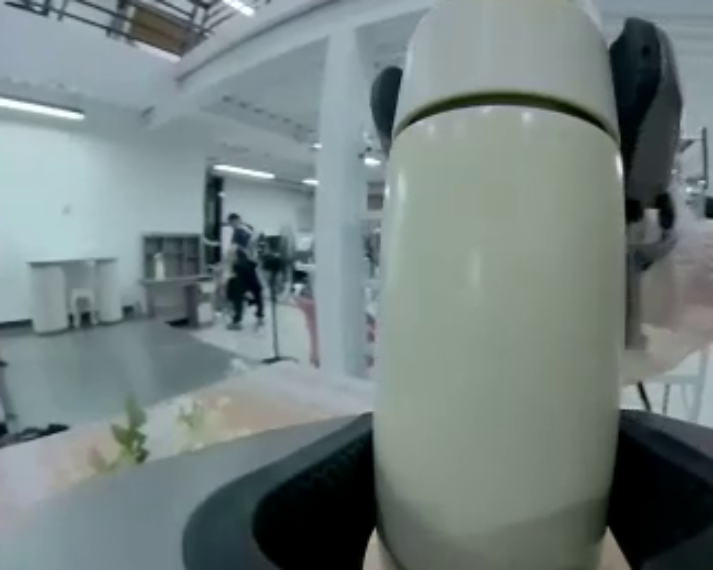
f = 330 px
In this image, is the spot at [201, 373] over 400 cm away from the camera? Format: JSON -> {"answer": false}
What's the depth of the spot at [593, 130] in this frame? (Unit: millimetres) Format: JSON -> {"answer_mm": 90}
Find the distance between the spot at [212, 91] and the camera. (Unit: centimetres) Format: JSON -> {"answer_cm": 303.5}
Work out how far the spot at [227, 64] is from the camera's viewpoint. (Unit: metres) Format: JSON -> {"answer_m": 2.712}
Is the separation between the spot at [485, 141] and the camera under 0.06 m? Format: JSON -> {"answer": false}
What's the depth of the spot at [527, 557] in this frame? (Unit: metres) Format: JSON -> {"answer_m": 0.109}
